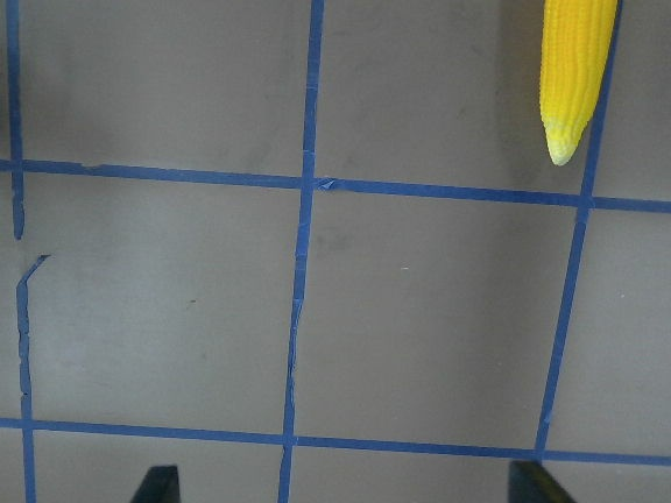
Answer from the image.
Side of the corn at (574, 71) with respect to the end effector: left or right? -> Right.
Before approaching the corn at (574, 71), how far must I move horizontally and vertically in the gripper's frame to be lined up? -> Right by 18.4 centimeters, then up by 18.5 centimeters.
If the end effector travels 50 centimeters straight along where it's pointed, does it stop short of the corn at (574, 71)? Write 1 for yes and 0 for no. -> 0
